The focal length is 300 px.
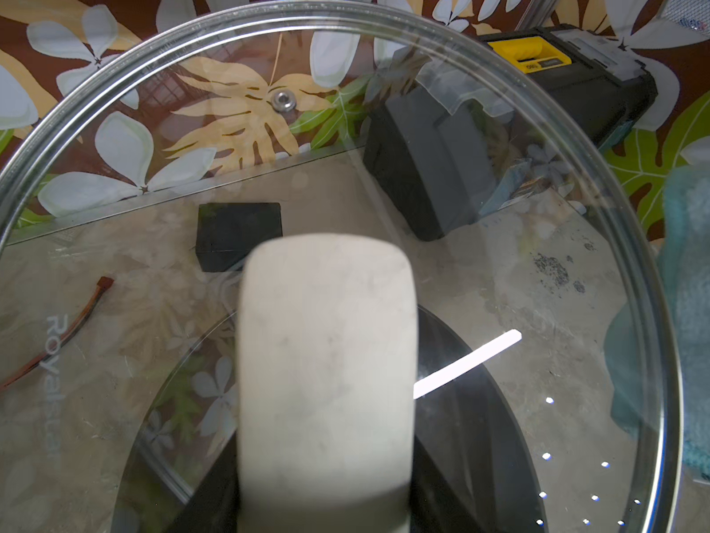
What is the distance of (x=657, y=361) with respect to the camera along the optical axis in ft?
0.469

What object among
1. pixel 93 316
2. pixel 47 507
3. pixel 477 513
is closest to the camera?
pixel 477 513

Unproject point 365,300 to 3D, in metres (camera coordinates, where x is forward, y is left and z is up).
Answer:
(0.064, -0.002, -0.007)

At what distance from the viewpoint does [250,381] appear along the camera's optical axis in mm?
61

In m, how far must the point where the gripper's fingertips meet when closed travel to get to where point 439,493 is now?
0.038

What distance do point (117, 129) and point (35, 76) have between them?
82 millimetres

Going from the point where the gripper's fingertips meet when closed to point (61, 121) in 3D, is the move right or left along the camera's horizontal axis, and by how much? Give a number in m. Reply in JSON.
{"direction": "left", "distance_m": 0.121}

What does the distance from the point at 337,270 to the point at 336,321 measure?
1.0 cm

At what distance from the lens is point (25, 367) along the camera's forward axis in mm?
266

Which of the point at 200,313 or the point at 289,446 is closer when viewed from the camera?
the point at 289,446

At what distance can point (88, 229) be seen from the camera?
352 mm

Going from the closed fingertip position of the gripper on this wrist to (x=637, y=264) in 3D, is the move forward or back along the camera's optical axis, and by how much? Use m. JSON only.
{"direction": "forward", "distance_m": 0.051}

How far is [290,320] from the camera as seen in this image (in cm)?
6.2

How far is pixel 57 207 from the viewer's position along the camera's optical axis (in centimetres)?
36.1

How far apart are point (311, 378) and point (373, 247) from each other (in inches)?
1.15

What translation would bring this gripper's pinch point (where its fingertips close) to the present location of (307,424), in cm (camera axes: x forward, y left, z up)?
(-3.5, 0.1, 1.9)

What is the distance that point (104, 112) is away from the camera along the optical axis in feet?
0.417

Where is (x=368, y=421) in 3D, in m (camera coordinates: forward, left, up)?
(0.063, -0.003, -0.030)

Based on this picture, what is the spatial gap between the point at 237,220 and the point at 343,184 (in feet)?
0.653

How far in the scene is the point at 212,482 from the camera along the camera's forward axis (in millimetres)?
69

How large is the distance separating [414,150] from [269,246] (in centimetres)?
39.2

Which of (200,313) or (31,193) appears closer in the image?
(31,193)

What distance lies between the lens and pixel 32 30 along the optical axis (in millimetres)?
238

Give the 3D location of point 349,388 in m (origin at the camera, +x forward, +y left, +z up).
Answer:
(0.062, 0.002, -0.024)

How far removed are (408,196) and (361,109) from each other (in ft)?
0.649

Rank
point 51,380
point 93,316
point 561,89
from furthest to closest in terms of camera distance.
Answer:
point 561,89 > point 93,316 > point 51,380
